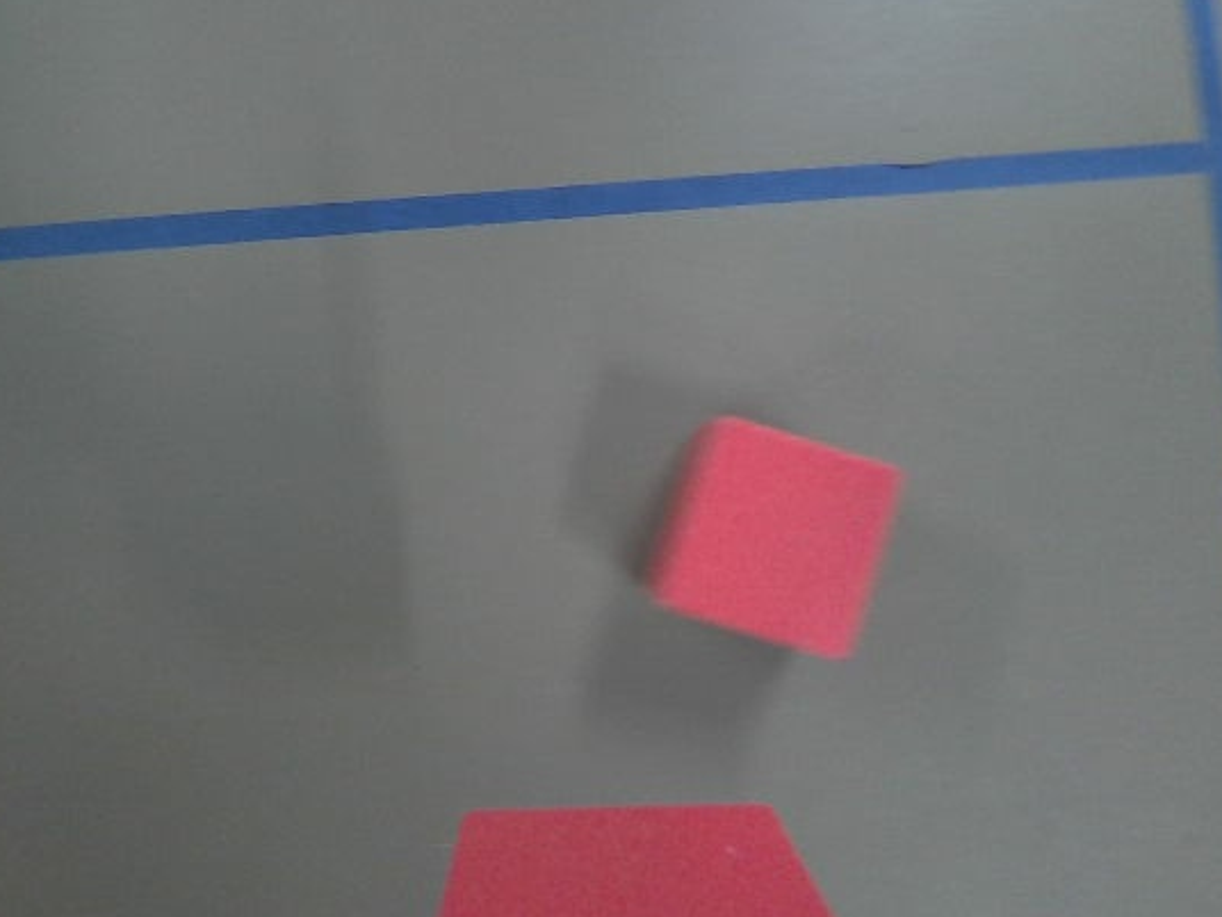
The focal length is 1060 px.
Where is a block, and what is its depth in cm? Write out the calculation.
Pixel: (769, 553)
Opposite edges: (745, 634), (803, 439)
Size in the image = sqrt((803 - 745)**2 + (634 - 439)**2) = 203 px
Real size ~ 5.3 cm
Depth = focal length * real size / size in the image = 1060 * 5.3 / 203 = 27.7 cm
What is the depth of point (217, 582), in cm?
31.3
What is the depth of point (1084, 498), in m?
0.318
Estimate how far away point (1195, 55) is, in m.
0.328
